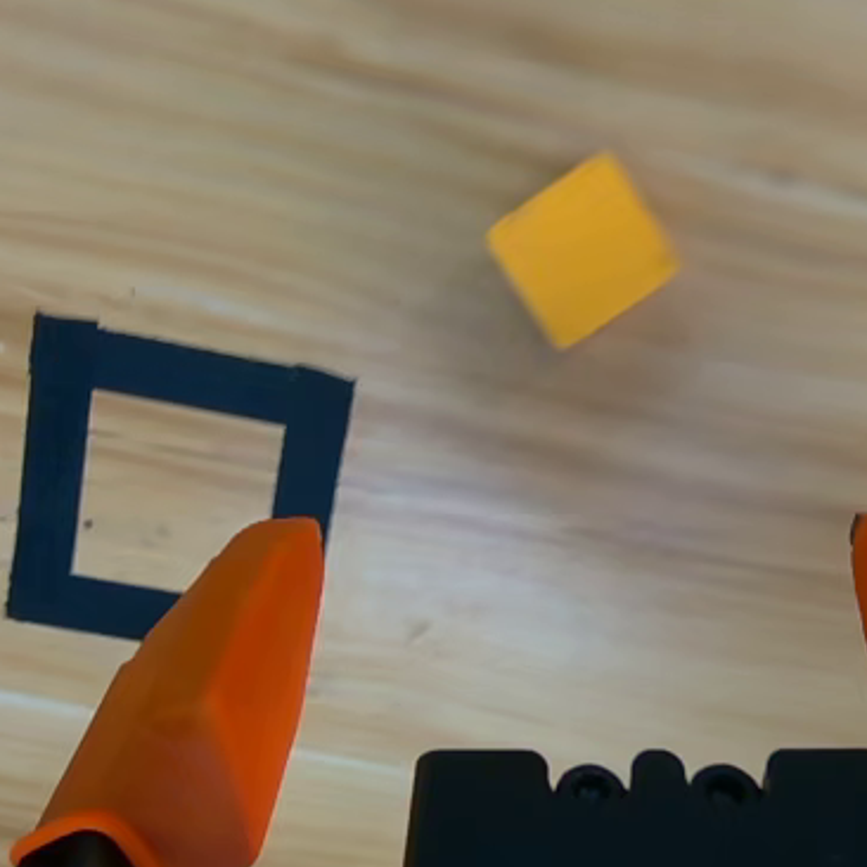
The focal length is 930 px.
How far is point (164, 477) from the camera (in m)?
0.301
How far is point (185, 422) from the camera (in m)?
0.297
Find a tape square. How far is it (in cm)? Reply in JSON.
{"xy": [176, 508], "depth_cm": 30.3}
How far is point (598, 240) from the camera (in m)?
0.249
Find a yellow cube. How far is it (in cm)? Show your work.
Position in the image: (581, 252)
Endpoints: (519, 293), (647, 208)
Apparent size = √((647 - 519)² + (293 - 208)²) = 154 px
Physical size ≈ 4.1 cm
Distance = focal length × physical size / apparent size = 930 × 4.1 / 154 = 24.8 cm
